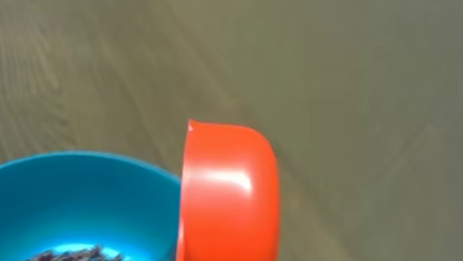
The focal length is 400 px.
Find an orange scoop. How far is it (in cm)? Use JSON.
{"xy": [227, 247], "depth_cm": 11.1}
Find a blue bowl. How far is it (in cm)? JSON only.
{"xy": [70, 200], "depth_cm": 26.5}
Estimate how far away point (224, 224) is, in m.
0.111
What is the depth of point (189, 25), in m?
0.738
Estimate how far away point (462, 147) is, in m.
0.321
